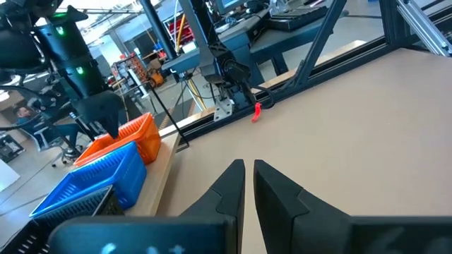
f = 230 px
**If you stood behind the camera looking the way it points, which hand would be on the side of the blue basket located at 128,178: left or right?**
left

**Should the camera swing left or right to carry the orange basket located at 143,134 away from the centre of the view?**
right

